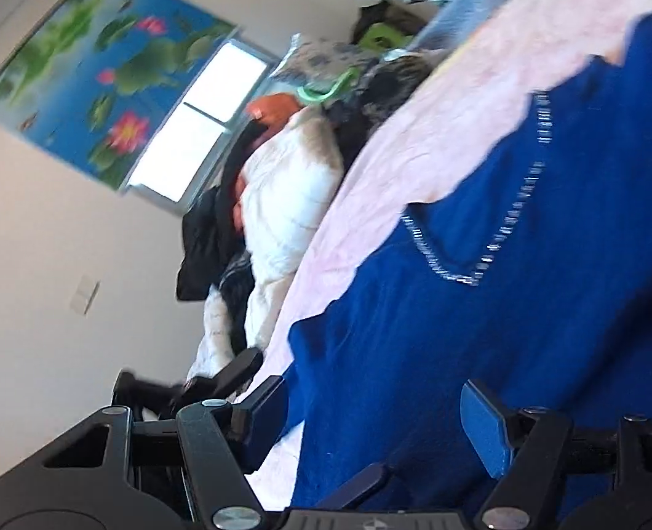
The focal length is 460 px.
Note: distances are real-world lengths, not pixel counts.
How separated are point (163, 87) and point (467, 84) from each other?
2202 millimetres

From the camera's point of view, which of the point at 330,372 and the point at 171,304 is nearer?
the point at 330,372

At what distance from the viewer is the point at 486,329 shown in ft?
0.81

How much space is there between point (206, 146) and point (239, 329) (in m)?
1.50

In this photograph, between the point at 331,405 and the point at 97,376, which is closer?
the point at 331,405

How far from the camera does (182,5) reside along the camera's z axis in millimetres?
2348

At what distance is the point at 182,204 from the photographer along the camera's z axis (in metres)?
2.24

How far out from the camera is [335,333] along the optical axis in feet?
1.53

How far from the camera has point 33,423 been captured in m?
1.81

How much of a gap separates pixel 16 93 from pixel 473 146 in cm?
258.6

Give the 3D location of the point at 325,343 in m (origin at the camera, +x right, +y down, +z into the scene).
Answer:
(-0.002, 0.080, 0.462)

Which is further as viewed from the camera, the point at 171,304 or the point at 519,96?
the point at 171,304

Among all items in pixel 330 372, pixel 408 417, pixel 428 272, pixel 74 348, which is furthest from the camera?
pixel 74 348

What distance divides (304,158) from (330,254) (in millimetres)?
247

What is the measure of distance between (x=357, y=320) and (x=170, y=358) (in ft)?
6.19

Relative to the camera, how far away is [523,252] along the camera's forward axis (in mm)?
245

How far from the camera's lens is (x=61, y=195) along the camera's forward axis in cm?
202.6

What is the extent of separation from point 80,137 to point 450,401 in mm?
2407

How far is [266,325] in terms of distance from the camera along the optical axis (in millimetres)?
909

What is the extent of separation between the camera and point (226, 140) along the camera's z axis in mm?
2376

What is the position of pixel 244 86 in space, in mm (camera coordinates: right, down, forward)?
(-478, -1008, 2439)

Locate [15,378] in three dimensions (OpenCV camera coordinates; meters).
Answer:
(-1.540, 0.534, 1.817)

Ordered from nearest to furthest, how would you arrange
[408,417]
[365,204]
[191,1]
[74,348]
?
[408,417], [365,204], [74,348], [191,1]
